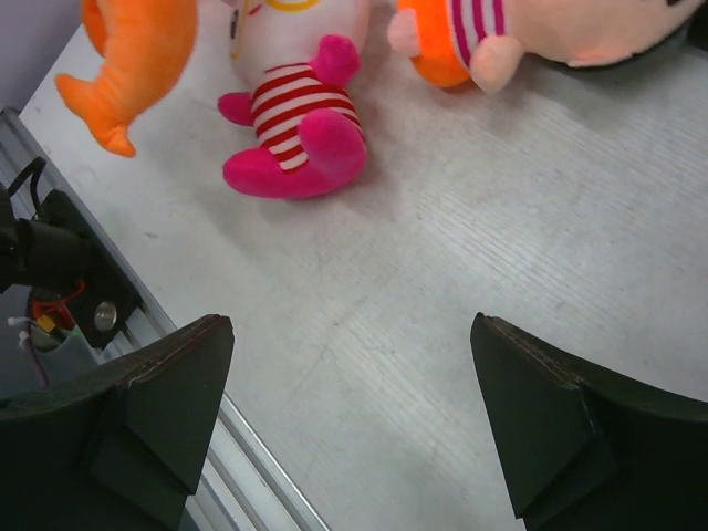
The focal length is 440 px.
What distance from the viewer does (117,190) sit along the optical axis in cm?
45.6

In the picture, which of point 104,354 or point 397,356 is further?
point 104,354

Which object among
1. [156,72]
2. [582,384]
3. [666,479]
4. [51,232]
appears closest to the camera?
[666,479]

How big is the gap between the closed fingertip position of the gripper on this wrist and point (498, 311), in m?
0.167

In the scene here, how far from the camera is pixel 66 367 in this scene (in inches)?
17.04

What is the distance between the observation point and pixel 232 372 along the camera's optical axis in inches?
13.90

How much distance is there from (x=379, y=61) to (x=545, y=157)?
15.9 cm

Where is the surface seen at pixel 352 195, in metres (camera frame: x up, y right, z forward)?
(0.054, 0.000, 0.344)

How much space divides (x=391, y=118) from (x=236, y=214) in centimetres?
15.7

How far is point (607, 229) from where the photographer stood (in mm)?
268

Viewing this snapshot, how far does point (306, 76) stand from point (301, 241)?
0.124 metres

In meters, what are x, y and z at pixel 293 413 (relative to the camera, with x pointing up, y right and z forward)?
(-0.112, -0.043, 0.326)

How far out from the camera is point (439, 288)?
0.302 meters

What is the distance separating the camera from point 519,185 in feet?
0.968

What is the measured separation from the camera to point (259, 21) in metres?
0.305

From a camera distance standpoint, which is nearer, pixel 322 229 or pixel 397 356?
pixel 397 356

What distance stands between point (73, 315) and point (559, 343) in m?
0.439

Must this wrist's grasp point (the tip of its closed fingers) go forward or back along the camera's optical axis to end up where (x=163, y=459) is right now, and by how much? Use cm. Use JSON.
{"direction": "back", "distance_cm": 5.2}

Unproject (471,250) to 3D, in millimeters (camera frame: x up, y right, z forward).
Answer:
(9, 82, 299)

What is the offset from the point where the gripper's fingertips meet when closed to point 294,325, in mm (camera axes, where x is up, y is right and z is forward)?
(-29, -41, 191)

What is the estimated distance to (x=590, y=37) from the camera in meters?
0.237

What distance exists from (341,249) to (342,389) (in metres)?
0.105

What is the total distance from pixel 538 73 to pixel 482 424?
0.796 feet

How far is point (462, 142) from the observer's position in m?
0.317

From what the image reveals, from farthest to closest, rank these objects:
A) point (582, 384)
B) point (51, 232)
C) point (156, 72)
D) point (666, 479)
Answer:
point (51, 232) > point (156, 72) > point (582, 384) > point (666, 479)

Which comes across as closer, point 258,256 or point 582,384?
point 582,384

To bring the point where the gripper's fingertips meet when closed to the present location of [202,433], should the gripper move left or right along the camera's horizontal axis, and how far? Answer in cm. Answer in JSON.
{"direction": "left", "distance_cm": 3.9}
